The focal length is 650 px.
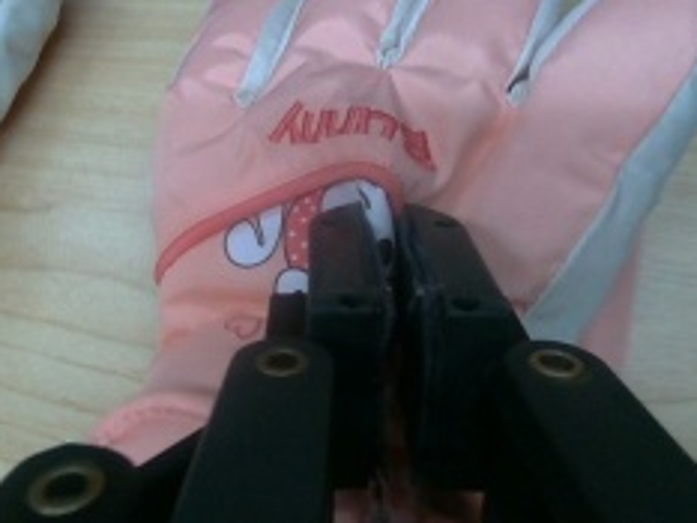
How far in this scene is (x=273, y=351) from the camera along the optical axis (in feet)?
0.241

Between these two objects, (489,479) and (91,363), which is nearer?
(489,479)

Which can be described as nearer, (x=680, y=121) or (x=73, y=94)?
(x=680, y=121)

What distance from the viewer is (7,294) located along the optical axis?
149mm

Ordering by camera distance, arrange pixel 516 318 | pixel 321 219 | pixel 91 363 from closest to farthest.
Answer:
1. pixel 516 318
2. pixel 321 219
3. pixel 91 363

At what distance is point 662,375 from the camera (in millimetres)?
136

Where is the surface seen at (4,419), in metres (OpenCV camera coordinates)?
(-0.074, 0.034, 0.138)

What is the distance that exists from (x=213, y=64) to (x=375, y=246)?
80 millimetres

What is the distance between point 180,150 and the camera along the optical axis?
0.450ft

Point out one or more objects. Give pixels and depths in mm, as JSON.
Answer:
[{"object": "pink glove", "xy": [462, 112], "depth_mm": 121}]

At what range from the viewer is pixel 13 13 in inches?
6.14

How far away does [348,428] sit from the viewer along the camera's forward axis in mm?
80

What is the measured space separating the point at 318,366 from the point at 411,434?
0.020 meters

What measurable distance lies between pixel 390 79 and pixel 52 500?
9.8 cm

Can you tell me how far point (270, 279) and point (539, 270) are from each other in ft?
0.150

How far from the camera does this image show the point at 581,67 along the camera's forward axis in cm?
11.8

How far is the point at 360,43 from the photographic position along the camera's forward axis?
0.137 metres

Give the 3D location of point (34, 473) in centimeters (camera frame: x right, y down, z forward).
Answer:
(-2.8, 1.9, 5.7)
